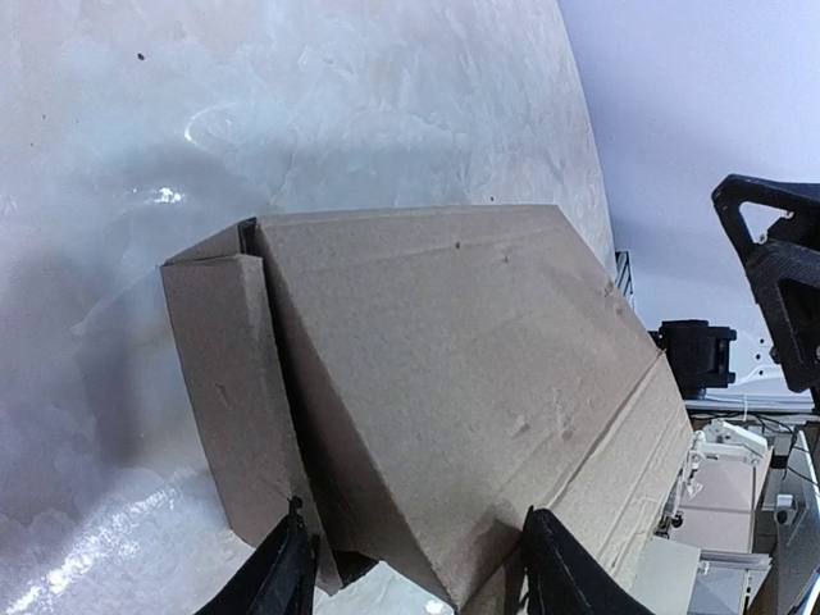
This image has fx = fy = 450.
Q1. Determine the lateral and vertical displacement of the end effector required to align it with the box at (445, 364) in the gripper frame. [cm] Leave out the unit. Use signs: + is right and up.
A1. (0.7, 2.9)

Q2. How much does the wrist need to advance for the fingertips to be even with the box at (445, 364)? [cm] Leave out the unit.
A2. 2.7

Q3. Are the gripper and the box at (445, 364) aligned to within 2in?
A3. Yes.

